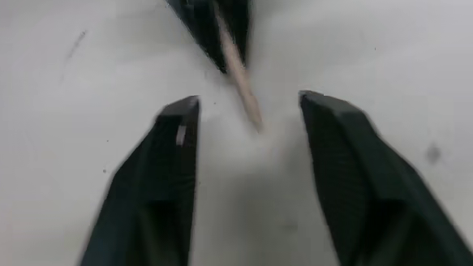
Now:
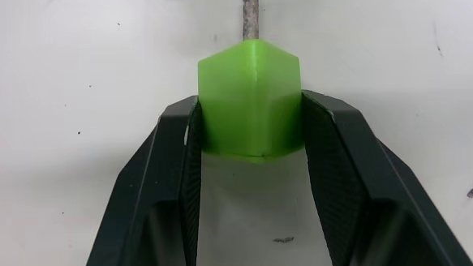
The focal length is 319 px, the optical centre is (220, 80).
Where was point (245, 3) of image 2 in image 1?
moved
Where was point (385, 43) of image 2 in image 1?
[337, 54]
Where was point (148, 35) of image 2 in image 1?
[149, 82]
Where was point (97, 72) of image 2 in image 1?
[113, 119]
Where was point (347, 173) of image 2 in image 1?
on the gripper
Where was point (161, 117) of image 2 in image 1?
on the gripper
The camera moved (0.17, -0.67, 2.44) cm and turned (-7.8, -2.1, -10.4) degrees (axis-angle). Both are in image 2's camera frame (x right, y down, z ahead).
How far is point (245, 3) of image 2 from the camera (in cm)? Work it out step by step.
Same point in image 1: it moved, so can't triangulate
Depth ≈ 10.8 cm
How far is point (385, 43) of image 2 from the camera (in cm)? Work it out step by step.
Same point in image 1: (337, 54)
Lens distortion: small
With the camera's turn undone = (337, 54) rotated by (7.8, 2.1, 10.4) degrees = (359, 33)
Disparity in x = 359 − 385 = -26 px
Pixels from centre = 359 − 220 = 139 px
Depth = (focal length × move right − pixels from centre × move ahead) ÷ disparity = (319 × 0.17 − 139 × 2.44) ÷ (-26) = (54.23 − 339.16) ÷ (-26) = -284.93 ÷ (-26) = 11.0 cm
